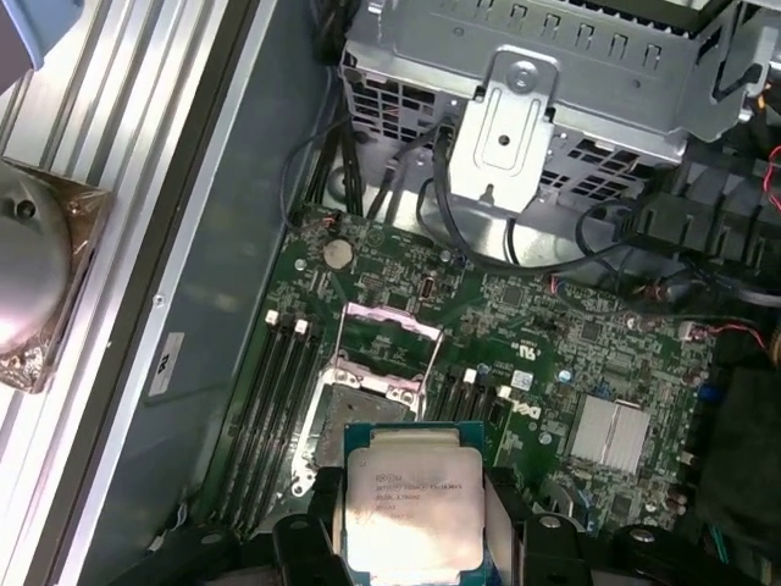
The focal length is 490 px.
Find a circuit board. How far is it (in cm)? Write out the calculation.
Pixel: (557, 366)
Edges: (245, 356), (669, 489)
Size in the image = √((669 - 245)² + (489 - 356)²) = 444 px
True size ≈ 30.0 cm
Distance from the camera = focal length × true size / size in the image = 490 × 30.0 / 444 = 33.1 cm
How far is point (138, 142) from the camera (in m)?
0.369
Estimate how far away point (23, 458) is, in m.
0.354
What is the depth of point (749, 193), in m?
0.257
